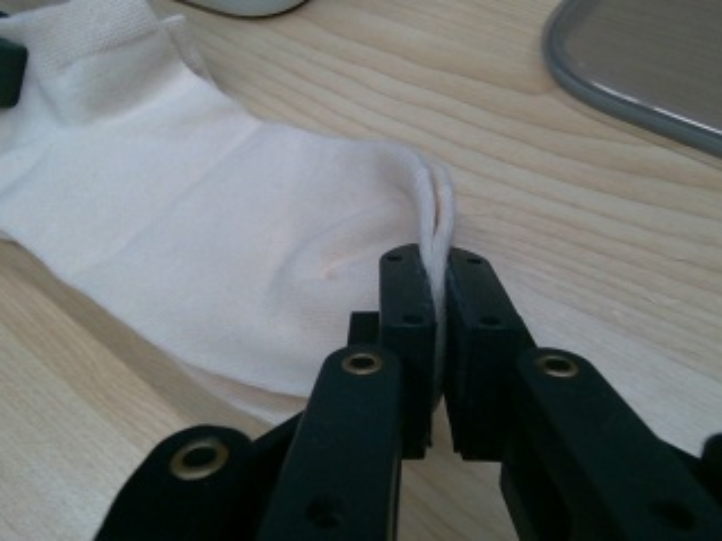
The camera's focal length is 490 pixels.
viewer distance to the sock near (170, 215) - 13.6 centimetres.
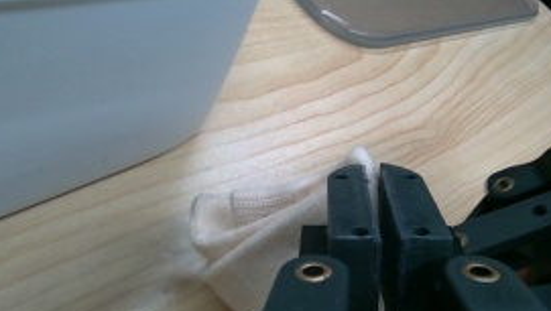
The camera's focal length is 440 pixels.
viewer distance to the spot at pixel (198, 31) - 11.4 centimetres.
